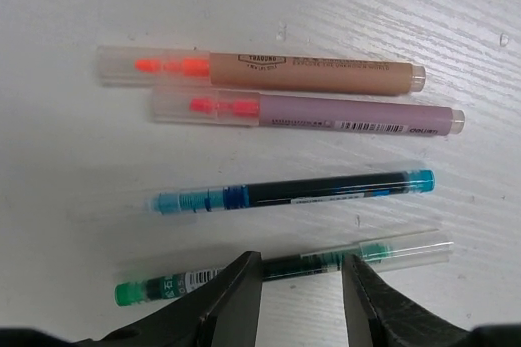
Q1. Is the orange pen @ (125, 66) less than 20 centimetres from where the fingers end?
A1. Yes.

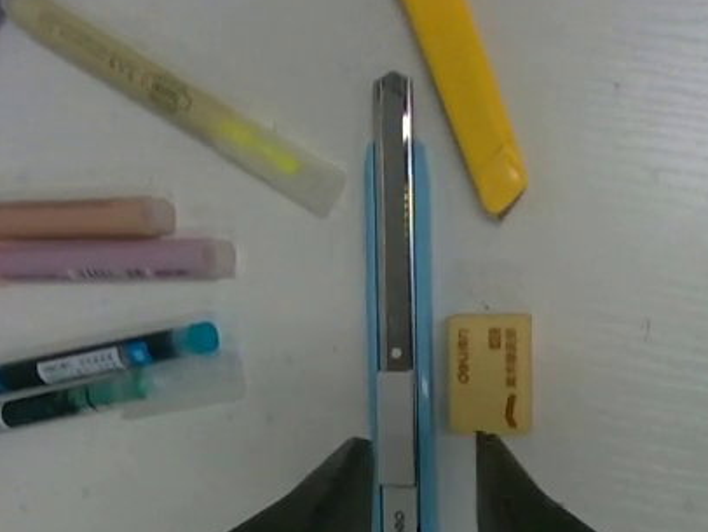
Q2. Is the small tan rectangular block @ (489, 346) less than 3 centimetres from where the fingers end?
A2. No.

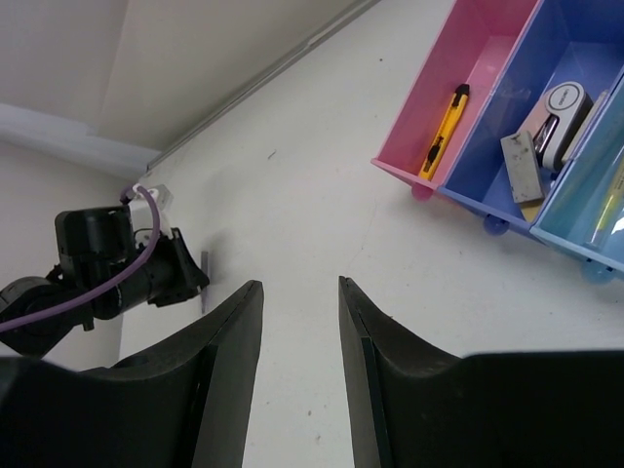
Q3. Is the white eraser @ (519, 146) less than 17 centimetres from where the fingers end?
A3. No.

